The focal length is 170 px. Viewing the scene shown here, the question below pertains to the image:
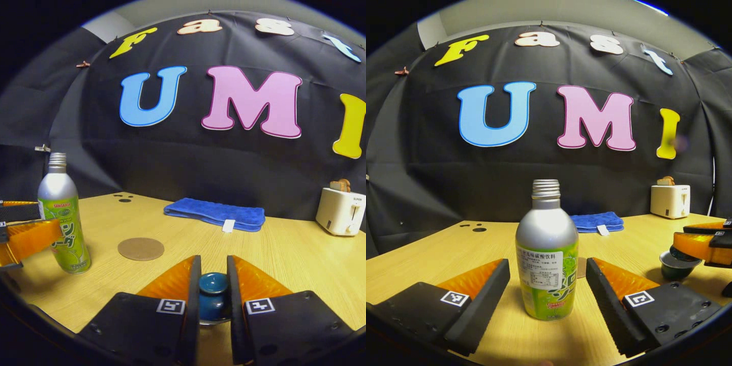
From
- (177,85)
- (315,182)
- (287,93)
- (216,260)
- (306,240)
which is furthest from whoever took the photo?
(177,85)

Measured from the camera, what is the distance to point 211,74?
20.72 inches

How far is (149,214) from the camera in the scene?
58.4 centimetres

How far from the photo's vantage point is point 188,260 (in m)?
0.130

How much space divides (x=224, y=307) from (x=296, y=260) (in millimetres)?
307

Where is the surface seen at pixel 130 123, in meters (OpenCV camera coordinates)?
(-0.251, -0.307, 0.688)

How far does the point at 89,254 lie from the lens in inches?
10.07

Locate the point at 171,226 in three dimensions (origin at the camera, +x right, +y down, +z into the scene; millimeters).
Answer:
(-37, 150, 493)

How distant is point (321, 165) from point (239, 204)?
0.405 meters

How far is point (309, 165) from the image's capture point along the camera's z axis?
499mm

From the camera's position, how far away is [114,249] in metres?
0.298

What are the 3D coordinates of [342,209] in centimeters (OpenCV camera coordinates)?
(50.6, 9.6, 32.8)

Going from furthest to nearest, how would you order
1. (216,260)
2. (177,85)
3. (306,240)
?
(177,85)
(306,240)
(216,260)

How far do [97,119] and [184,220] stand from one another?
2.436 feet

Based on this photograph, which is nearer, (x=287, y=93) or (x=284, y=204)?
(x=287, y=93)

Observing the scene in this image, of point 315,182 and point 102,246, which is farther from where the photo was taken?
point 315,182

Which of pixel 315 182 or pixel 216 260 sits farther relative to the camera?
pixel 315 182

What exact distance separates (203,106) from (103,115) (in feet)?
1.712

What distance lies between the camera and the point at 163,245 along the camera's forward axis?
351 millimetres

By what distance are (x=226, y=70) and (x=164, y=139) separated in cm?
43.2

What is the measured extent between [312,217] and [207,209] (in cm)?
48.9

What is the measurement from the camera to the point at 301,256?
27.0cm

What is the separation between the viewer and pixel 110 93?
0.665m
